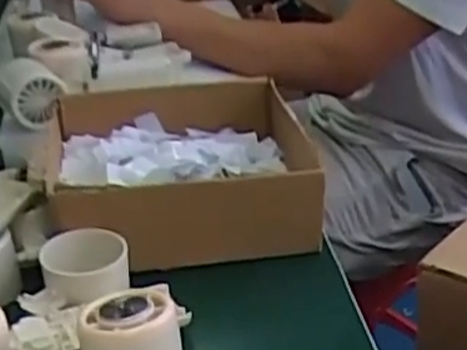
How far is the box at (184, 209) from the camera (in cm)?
66.3
